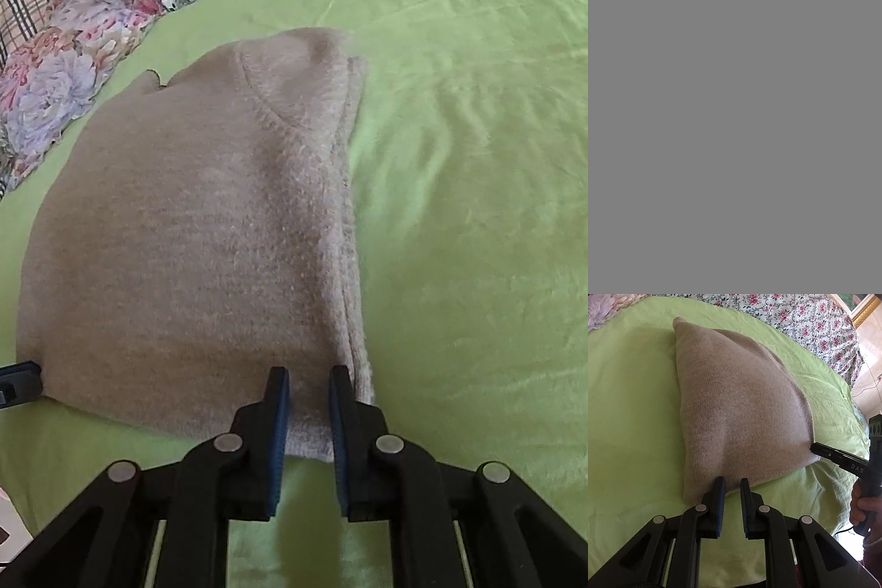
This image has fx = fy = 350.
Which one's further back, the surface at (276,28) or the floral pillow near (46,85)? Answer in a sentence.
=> Comparing the floral pillow near (46,85) and the surface at (276,28), the more distant object is the floral pillow near (46,85).
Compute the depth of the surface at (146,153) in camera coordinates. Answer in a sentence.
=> The surface at (146,153) has a depth from the camera of 15.6 cm.
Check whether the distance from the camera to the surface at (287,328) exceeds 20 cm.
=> no
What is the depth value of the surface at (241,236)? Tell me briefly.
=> The depth of the surface at (241,236) is 13.5 cm.
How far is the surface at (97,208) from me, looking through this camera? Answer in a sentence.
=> From where the picture was taken, the surface at (97,208) is about 15.2 cm away.
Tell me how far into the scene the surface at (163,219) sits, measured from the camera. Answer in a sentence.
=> From the lens, the surface at (163,219) is about 14.3 cm away.
